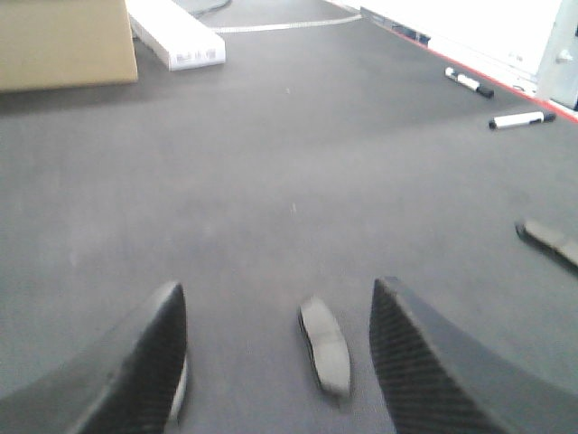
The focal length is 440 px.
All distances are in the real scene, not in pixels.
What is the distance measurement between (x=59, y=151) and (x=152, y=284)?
35.7 cm

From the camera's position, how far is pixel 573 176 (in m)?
0.700

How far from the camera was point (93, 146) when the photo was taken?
0.738 m

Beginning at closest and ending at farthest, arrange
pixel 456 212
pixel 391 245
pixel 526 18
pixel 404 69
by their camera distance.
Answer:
pixel 391 245 → pixel 456 212 → pixel 526 18 → pixel 404 69

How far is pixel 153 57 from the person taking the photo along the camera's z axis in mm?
1113

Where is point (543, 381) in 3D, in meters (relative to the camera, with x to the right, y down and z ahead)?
(0.047, 0.032, 0.080)

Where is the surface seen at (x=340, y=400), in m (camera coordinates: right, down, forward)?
(0.054, 0.174, 0.388)

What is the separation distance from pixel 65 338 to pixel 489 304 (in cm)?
43.3

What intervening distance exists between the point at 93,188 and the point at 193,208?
0.155 meters

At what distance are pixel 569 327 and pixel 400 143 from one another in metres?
0.400

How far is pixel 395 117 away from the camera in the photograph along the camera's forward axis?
0.867 metres

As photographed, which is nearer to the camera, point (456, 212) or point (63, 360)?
point (63, 360)

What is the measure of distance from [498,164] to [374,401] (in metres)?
0.492

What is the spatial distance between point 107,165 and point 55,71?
36.0cm

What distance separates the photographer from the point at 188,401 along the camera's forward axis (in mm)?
383

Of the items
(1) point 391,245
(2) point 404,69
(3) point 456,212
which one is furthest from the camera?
(2) point 404,69

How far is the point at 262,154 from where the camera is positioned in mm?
732

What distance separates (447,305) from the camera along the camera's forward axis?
0.477 m

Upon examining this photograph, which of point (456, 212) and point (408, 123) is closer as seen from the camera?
point (456, 212)

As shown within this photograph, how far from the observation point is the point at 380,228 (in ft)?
1.906

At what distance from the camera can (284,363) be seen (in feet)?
1.365

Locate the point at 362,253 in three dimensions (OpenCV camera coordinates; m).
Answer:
(0.102, 0.067, 0.540)

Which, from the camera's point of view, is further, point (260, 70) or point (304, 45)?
point (304, 45)
